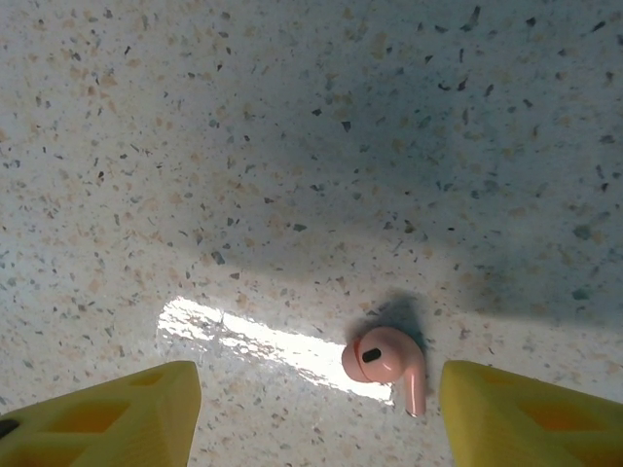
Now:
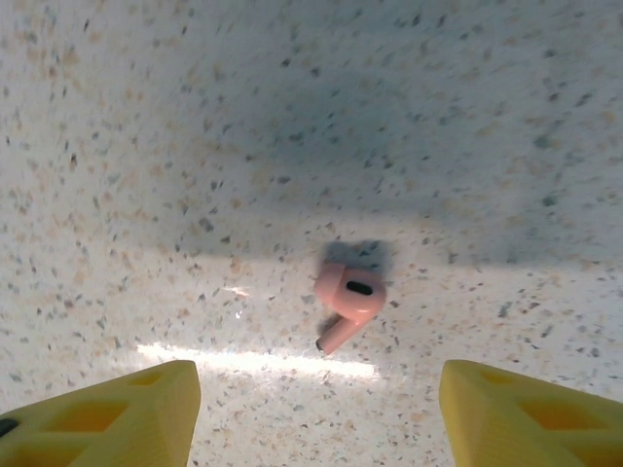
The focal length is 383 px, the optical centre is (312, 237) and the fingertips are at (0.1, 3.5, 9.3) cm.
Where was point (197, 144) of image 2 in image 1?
[218, 179]
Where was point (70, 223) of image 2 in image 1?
[91, 234]
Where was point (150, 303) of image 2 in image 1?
[156, 321]
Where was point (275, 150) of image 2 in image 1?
[296, 196]
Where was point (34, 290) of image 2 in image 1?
[53, 289]
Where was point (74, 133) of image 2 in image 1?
[104, 151]
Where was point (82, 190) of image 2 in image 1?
[105, 205]
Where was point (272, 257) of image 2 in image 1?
[278, 300]
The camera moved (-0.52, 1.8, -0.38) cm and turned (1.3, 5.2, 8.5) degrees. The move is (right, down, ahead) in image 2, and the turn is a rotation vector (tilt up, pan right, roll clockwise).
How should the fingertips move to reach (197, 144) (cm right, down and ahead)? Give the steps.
Same point in image 1: (218, 179)
Lens distortion: small
Without the rotation = (218, 179) rotated by (-1.3, -5.2, -8.5) degrees = (173, 204)
Disparity in y = 204 - 144 = 60 px
Pixels from centre = 204 - 237 = -33 px
Depth = (focal length * move down - pixels from centre * move ahead) / disparity = (383 * 1.8 - (-33) * (-0.38)) / 60 = (689.4 - 12.54) / 60 = 676.86 / 60 = 11.3 cm
Right of the camera = (x - centre x) * depth / focal length = (197 - 312) * 11.3 / 383 = -3.4 cm
Down from the camera = (y - centre y) * depth / focal length = (144 - 237) * 11.3 / 383 = -2.7 cm
Offset = (right, down, depth) - fingertips = (-3.4, -2.7, 11.3) - (0.1, 3.5, 9.3) = (-3.5, -6.2, 2.0) cm
Between the fingers? no
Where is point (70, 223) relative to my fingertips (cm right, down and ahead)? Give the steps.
Same point in image 1: (91, 234)
Lens distortion: small
Without the rotation = (91, 234) rotated by (-1.3, -5.2, -8.5) degrees = (45, 280)
Disparity in y = 280 - 223 = 57 px
Pixels from centre = 280 - 237 = 43 px
Depth = (focal length * move down - pixels from centre * move ahead) / disparity = (383 * 1.8 - 43 * (-0.38)) / 57 = (689.4 - (-16.34)) / 57 = 705.74 / 57 = 12.4 cm
Right of the camera ≈ -8.0 cm
Down from the camera ≈ -0.5 cm
Offset = (right, down, depth) - fingertips = (-8.0, -0.5, 12.4) - (0.1, 3.5, 9.3) = (-8.1, -4.0, 3.1) cm
Between the fingers? no
